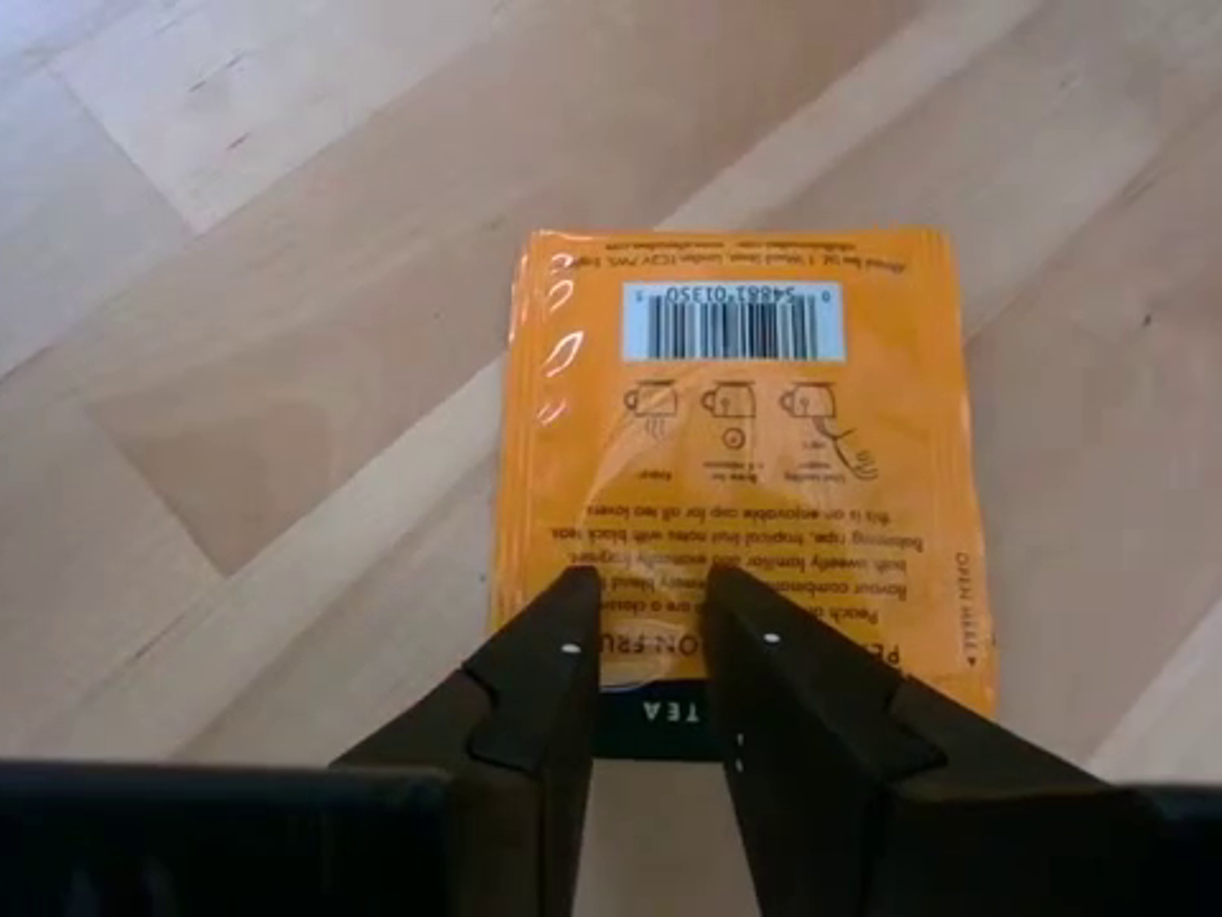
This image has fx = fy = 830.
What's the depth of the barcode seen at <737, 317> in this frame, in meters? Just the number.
0.104
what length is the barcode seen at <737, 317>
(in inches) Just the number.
1.1
